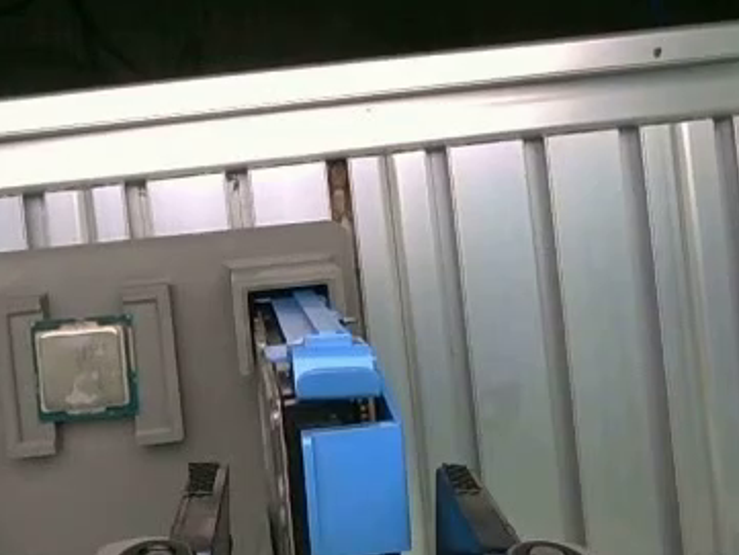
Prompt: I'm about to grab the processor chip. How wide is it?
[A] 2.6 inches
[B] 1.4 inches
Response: B

